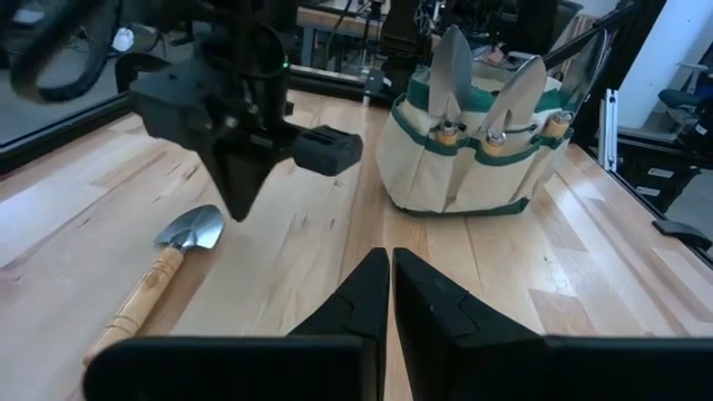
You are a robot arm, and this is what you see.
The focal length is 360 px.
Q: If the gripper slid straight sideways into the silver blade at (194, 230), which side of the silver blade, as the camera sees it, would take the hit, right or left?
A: Right.
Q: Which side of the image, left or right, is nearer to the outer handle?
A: Left.
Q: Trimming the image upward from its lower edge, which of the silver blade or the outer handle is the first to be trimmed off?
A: The outer handle.
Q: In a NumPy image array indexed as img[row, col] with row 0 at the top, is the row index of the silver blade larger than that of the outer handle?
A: No.
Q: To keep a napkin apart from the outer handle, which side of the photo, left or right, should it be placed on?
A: Right.
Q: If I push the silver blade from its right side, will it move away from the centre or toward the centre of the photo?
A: Away from the centre.
